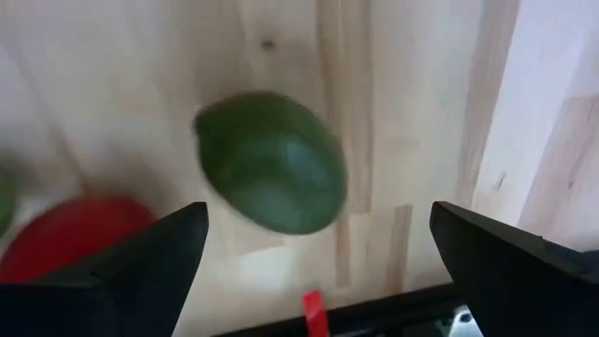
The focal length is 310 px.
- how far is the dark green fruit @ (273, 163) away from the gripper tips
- 0.028 m.
